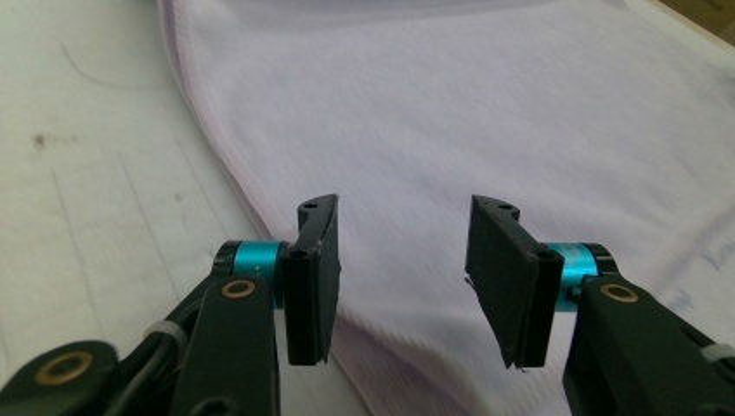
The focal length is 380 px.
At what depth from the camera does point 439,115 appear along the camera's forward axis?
0.620 ft

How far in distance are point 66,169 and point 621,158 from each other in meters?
0.252

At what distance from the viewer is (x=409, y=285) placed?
0.131m

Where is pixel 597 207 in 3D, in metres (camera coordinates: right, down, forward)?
(0.108, 0.000, 0.176)

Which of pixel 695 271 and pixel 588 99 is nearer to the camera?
pixel 695 271

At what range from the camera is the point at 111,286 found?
10.8 centimetres

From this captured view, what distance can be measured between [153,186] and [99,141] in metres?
0.029

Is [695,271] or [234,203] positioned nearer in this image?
[234,203]

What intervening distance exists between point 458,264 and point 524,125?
10.1cm

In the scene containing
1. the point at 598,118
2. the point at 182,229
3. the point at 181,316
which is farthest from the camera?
the point at 598,118

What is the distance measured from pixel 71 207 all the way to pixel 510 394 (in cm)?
15.1

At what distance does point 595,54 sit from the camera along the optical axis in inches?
10.70

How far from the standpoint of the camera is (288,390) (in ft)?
0.338

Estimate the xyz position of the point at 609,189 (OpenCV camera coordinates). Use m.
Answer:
(0.120, -0.009, 0.186)

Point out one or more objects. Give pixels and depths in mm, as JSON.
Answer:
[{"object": "towel", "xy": [484, 111], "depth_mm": 200}]

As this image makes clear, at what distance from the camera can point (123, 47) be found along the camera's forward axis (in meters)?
0.166

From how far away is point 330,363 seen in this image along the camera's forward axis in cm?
11.0

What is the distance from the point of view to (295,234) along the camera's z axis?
13.2 cm
